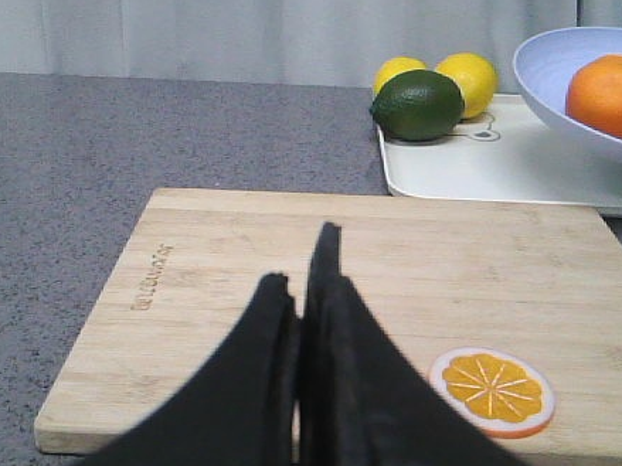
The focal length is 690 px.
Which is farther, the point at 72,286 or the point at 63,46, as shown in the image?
the point at 63,46

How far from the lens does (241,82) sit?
82.8 cm

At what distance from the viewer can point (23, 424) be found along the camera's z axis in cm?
34.3

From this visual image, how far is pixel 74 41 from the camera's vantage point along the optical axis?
0.80 metres

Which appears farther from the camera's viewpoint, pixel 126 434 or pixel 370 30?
pixel 370 30

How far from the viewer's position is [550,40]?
24.40 inches

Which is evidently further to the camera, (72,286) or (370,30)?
(370,30)

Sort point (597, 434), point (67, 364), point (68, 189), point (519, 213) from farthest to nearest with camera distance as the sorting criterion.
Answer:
point (68, 189)
point (519, 213)
point (67, 364)
point (597, 434)

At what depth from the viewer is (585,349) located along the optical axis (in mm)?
379

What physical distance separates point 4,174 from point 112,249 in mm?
167

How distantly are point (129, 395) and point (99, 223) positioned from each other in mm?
209

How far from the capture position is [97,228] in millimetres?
508

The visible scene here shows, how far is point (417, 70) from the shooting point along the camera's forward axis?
2.165 feet

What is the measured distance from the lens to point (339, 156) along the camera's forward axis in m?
0.64

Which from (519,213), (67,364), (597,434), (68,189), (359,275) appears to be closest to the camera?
(597,434)

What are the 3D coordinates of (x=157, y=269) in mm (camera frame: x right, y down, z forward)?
(-94, 22, 431)

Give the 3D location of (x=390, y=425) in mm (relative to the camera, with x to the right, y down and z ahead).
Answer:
(8, 20, 75)

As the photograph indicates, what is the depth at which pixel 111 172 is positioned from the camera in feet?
1.95

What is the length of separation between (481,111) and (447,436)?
0.68 metres

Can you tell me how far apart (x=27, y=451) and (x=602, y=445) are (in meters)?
0.26

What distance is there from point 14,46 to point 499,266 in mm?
638

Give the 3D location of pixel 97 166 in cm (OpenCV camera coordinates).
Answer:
(-18.6, -5.8, 60.3)

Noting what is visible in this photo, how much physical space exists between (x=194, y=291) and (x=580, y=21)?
591mm
